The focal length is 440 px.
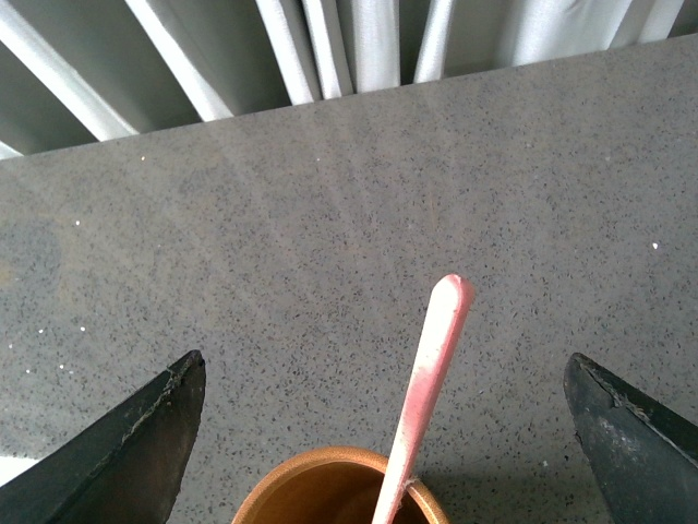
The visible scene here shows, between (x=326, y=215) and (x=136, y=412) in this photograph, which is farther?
(x=326, y=215)

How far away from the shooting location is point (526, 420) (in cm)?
26.1

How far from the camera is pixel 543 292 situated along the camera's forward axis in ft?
0.980

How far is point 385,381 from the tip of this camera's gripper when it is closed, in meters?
0.197

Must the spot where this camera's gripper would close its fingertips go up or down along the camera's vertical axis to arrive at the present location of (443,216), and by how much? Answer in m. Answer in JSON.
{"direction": "up", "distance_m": 0.062}

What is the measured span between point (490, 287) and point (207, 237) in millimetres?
241

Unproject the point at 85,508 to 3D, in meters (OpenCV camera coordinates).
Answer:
(-0.037, 0.034, 0.061)

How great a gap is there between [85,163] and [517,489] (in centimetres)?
50.3

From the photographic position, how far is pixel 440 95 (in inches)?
16.24

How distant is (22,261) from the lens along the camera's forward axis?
41.4 centimetres

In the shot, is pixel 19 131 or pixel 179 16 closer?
pixel 179 16

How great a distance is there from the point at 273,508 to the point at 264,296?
0.644ft

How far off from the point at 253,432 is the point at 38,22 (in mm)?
380

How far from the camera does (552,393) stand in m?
0.266

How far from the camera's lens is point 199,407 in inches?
3.75

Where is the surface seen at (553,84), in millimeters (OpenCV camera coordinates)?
(186, -165, 391)

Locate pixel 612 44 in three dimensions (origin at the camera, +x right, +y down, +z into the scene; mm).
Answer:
(243, -205, 396)

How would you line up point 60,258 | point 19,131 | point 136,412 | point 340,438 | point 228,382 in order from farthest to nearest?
point 19,131, point 60,258, point 228,382, point 340,438, point 136,412

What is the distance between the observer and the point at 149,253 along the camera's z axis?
387mm

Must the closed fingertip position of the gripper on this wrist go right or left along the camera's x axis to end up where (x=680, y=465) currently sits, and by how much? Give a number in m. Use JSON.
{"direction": "right", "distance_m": 0.045}

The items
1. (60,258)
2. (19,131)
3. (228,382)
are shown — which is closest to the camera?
(228,382)

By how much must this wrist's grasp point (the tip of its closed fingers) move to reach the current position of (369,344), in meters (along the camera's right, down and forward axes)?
(0.006, 0.032, 0.205)

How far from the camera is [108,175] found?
45.1 cm

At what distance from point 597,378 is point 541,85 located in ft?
1.245

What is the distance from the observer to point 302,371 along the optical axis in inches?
11.98

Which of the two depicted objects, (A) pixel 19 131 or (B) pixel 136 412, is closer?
(B) pixel 136 412

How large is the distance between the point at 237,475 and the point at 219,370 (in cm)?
7.4
